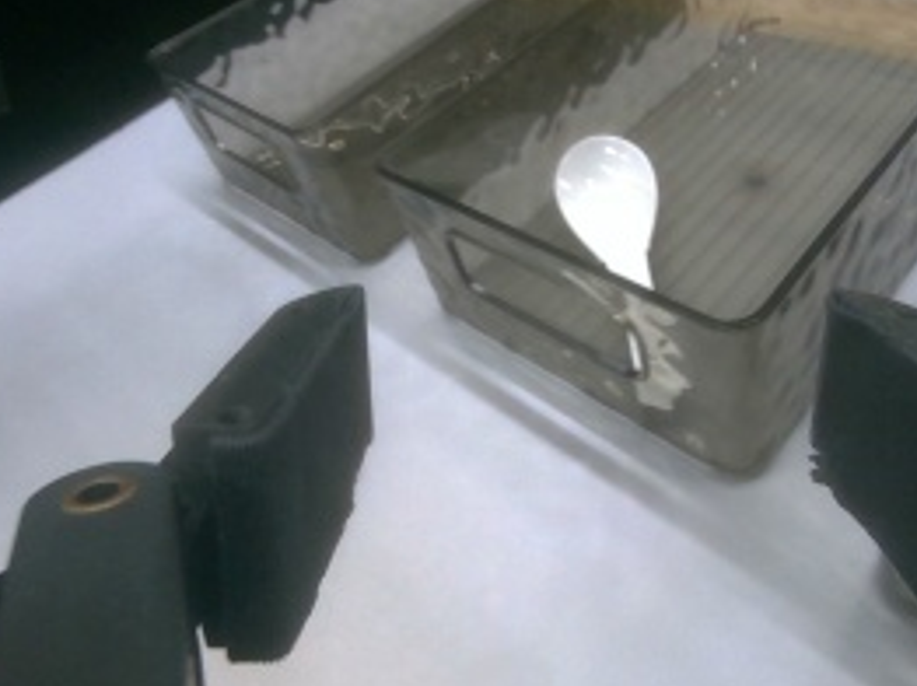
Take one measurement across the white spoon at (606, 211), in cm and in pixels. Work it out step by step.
Physical size ≈ 3.9 cm
Edges: (561, 211), (656, 211)
Size in pixels = 656 - 561 = 95 px
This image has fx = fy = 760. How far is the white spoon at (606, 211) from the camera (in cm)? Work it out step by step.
Depth = focal length × physical size / size in pixels = 760 × 3.9 / 95 = 31.2 cm
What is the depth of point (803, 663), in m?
0.200
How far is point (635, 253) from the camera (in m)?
0.298
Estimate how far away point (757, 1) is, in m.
0.409
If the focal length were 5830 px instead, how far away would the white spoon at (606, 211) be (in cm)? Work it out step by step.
Depth = focal length × physical size / size in pixels = 5830 × 3.9 / 95 = 239.3 cm
